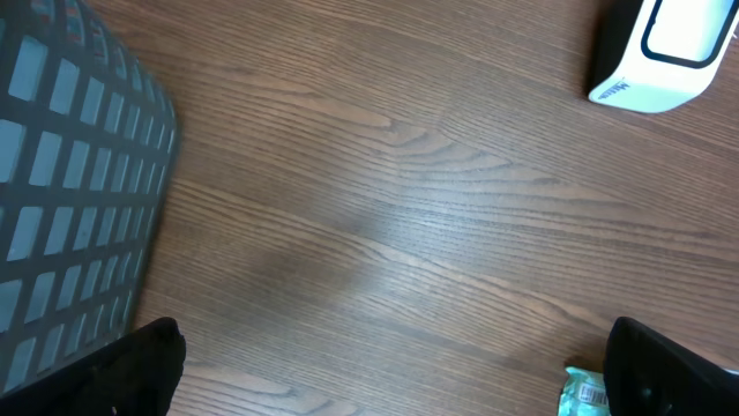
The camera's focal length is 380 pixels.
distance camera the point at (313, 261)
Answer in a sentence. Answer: The point at (313, 261) lies at roughly 0.37 m from the camera.
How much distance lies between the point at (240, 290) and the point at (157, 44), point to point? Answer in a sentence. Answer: Between the point at (240, 290) and the point at (157, 44), the distance is 0.25 m.
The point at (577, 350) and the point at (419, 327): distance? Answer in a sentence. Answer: The point at (419, 327) lies at a distance from the point at (577, 350) of about 0.17 m.
